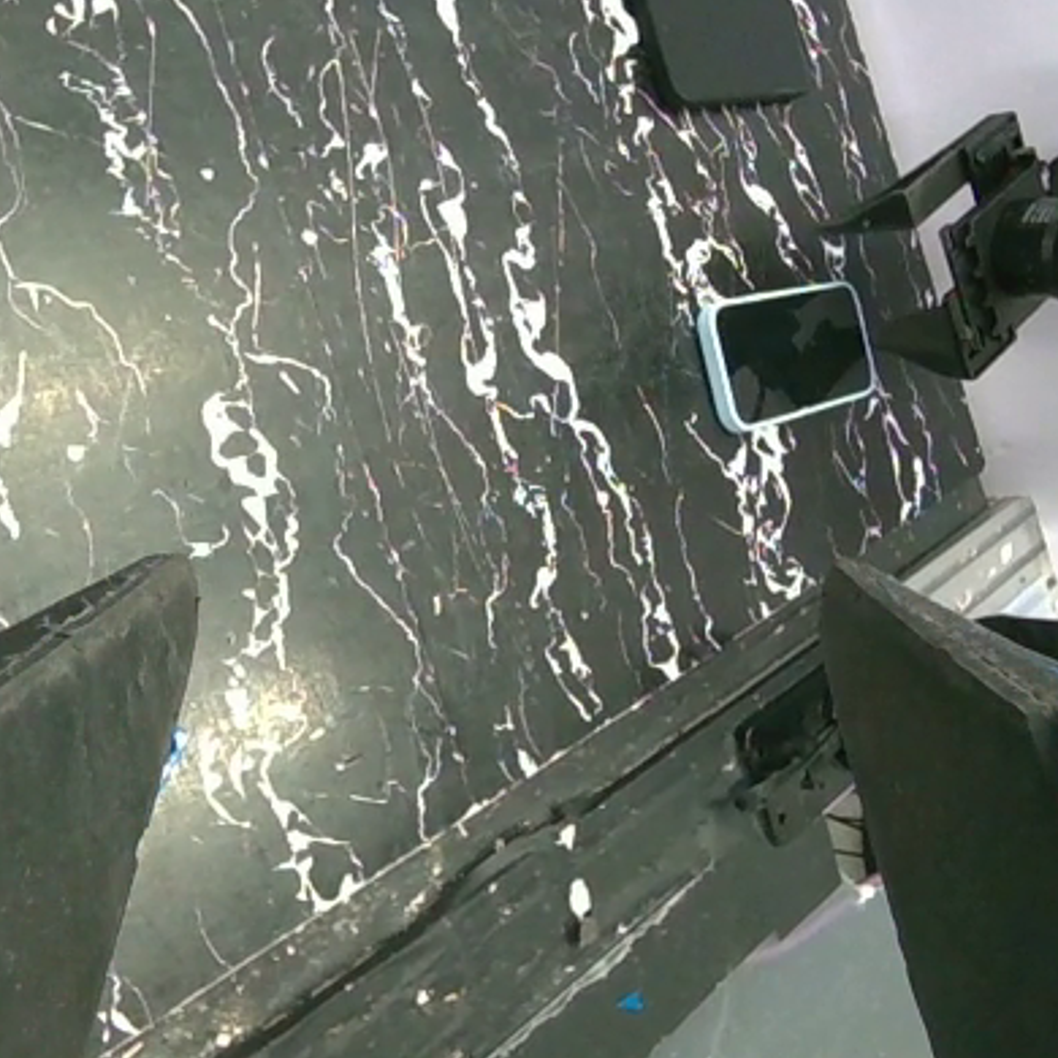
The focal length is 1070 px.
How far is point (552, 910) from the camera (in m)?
0.48
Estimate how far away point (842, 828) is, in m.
0.61
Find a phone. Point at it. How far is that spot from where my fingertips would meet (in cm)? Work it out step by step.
Where the fingertips would meet: at (506, 583), depth ≈ 14.9 cm
Phone: at (785, 351), depth ≈ 63.9 cm
Forward = object depth - fingertip depth = 63.9 - 14.9 = 49.0 cm
Right of the fingertips ≈ 16.1 cm
Down from the fingertips ≈ -8.0 cm
Straight-line distance = √(forward² + right² + down²) = √(49.0² + 16.1² + (-8.0)²) = 52.2 cm
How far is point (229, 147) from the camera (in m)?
0.43
